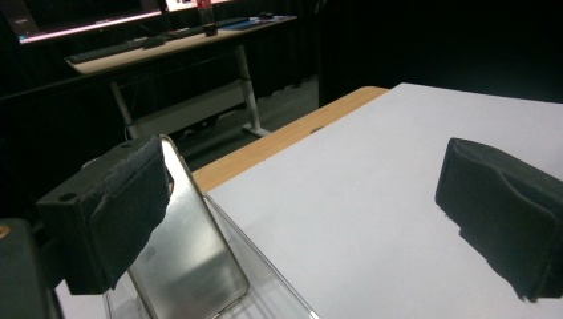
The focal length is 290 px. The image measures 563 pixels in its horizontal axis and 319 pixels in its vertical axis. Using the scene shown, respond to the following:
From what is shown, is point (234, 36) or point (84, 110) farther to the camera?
point (84, 110)

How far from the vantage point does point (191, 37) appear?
4.355 ft

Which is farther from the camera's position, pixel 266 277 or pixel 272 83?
pixel 272 83

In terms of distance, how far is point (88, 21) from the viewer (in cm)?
127.0

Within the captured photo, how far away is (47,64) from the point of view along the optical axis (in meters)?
1.514

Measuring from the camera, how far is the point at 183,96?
78.96 inches

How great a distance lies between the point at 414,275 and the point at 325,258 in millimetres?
79

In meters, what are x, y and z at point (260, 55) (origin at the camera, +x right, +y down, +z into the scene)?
(-0.166, -0.859, 2.364)

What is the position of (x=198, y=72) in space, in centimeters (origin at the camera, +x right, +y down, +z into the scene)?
(-57.9, -61.3, 201.8)

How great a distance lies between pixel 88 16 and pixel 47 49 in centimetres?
44.1

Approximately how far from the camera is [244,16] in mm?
2089

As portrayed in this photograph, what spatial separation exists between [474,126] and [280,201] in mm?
329

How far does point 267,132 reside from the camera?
196.2 centimetres

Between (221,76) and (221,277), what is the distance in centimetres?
205.8

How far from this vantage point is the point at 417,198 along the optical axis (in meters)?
0.332

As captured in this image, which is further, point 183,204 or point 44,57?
point 44,57

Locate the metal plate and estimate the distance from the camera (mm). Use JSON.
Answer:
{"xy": [189, 251], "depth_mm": 251}

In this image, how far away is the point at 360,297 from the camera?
241mm
